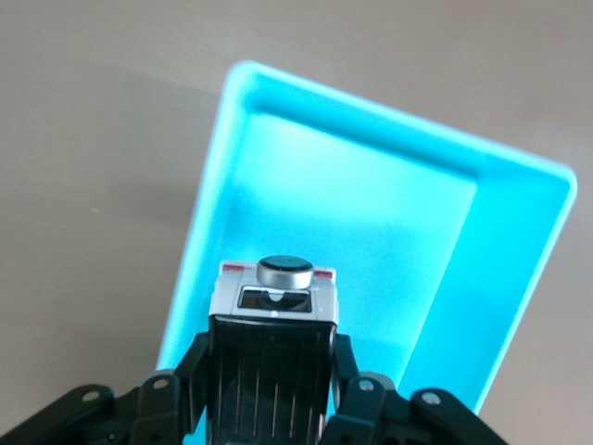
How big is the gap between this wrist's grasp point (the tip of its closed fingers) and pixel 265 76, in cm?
16.0

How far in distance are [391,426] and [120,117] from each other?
308mm

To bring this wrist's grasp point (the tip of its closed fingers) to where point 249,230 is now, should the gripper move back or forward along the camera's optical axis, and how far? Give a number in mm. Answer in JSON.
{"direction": "forward", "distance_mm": 167}

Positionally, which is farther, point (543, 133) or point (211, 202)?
point (543, 133)

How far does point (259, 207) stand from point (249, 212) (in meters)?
0.01

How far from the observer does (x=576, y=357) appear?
15.17 inches

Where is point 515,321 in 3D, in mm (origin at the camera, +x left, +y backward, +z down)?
(-157, -258, 71)

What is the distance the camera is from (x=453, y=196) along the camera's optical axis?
33.8 centimetres

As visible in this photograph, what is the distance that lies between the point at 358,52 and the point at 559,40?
7.23 inches

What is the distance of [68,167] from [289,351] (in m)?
0.28

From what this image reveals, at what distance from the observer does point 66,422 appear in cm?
9.7

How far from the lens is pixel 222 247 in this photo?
33.1 centimetres

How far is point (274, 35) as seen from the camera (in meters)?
0.30

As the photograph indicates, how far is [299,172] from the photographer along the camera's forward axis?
32.3 cm

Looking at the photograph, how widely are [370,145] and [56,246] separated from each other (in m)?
0.30

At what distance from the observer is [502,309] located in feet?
0.89

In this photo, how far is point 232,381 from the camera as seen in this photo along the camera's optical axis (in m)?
0.13

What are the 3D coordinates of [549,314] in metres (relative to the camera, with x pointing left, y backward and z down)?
(-0.264, -0.373, 0.095)

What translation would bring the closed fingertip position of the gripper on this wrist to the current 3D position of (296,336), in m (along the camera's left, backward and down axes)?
(-0.010, 0.037, -0.020)

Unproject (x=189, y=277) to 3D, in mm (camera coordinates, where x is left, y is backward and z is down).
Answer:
(75, -245, 37)

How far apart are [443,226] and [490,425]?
9.41 inches

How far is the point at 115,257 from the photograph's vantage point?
1.072 ft

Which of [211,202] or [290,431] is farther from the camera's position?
[211,202]

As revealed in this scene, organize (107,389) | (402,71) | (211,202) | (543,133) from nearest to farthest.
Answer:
1. (107,389)
2. (211,202)
3. (402,71)
4. (543,133)

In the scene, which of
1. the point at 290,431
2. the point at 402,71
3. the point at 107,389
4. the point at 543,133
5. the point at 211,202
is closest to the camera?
the point at 107,389

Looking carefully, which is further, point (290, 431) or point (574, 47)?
point (574, 47)

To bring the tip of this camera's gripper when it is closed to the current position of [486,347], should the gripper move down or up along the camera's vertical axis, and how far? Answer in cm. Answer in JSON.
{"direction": "down", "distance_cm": 3.5}
